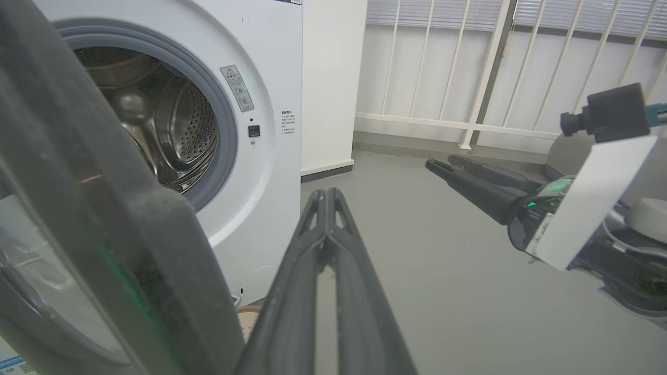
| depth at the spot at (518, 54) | 149.4 cm |
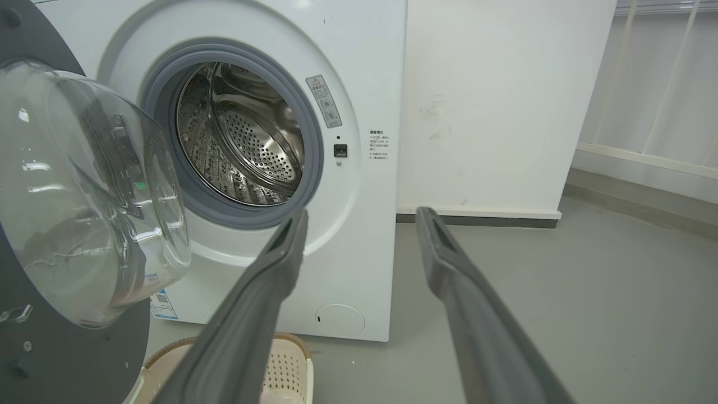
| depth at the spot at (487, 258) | 97.4 cm |
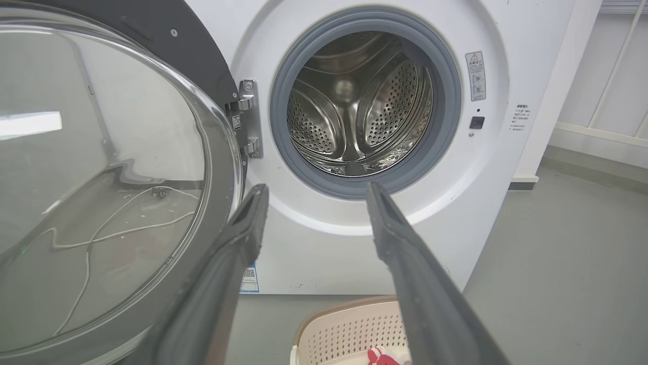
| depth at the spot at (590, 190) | 118.2 cm |
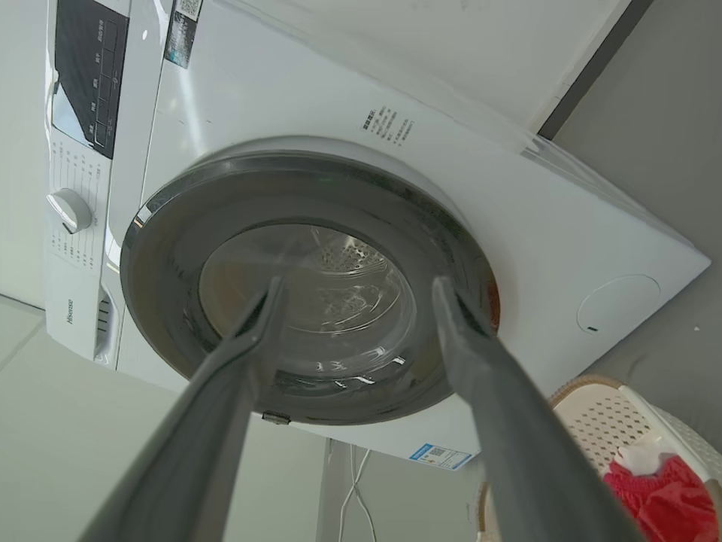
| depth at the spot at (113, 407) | 124.0 cm |
